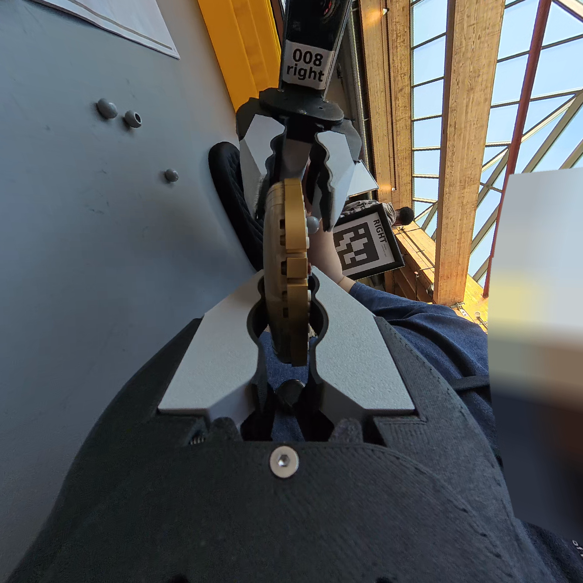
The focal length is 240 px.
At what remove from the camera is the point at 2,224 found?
0.311 ft

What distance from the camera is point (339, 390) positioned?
0.07 m

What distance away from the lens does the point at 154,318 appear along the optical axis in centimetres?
16.0

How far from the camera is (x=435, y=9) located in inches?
190.70

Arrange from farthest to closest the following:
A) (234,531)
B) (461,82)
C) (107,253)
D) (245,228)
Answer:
(461,82)
(245,228)
(107,253)
(234,531)

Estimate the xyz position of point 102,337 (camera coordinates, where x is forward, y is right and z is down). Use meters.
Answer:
(0.124, -0.096, 0.023)

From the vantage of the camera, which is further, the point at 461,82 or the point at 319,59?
the point at 461,82

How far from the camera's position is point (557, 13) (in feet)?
14.30

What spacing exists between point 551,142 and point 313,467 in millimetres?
7818

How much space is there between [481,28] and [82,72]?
501.0 centimetres

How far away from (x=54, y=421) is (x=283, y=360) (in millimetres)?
95

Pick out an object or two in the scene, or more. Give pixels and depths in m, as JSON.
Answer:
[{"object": "plain grey counter", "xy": [94, 252], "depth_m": 0.129}, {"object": "white instruction booklet", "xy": [126, 22], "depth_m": 0.195}]

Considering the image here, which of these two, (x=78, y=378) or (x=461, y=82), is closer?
(x=78, y=378)

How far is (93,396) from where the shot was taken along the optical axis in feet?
0.37

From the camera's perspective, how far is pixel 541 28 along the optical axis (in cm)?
302.4

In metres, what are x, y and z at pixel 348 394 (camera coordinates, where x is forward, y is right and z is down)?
(0.067, 0.015, 0.028)

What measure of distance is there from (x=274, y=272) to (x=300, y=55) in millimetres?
205

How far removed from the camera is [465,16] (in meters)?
3.03
